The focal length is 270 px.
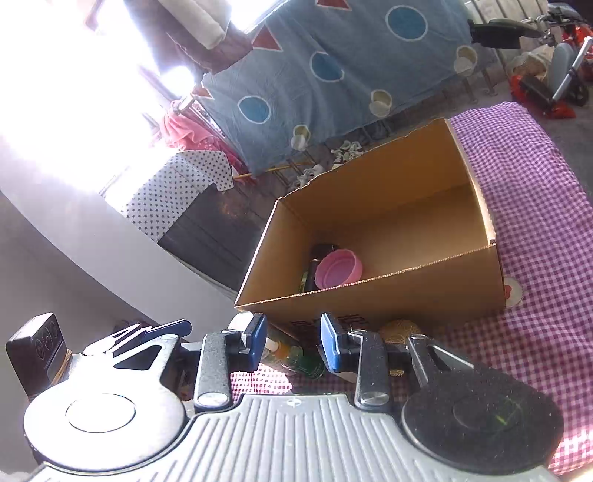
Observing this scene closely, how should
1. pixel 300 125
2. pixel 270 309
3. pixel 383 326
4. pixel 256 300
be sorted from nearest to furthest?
pixel 383 326 < pixel 270 309 < pixel 256 300 < pixel 300 125

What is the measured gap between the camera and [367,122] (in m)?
1.41

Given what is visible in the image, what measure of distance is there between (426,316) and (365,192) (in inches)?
8.47

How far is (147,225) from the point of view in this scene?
1032mm

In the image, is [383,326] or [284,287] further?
[284,287]

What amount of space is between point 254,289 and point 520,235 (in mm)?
331

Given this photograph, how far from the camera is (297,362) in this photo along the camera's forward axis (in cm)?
29.0

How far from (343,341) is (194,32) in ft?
3.82

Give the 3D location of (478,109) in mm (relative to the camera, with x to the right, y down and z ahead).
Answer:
(347, -270, 386)

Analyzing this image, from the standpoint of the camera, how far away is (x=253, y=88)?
1.40 m

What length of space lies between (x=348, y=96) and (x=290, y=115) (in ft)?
1.23

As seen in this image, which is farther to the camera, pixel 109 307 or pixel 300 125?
pixel 300 125

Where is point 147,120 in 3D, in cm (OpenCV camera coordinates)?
(-114.2, -103.4, 176.2)

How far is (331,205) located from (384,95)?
1193 millimetres

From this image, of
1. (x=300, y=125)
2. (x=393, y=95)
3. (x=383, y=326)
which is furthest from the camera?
(x=300, y=125)

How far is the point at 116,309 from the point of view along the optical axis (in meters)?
0.97

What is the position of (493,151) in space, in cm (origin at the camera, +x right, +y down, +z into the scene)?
(29.9, -15.2, 31.8)

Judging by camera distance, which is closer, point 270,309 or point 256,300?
point 270,309

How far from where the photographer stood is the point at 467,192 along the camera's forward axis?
31.9cm

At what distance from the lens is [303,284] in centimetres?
42.5

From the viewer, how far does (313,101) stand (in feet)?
4.56

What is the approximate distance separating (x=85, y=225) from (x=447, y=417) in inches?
42.67

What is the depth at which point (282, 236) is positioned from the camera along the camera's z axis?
0.42 metres
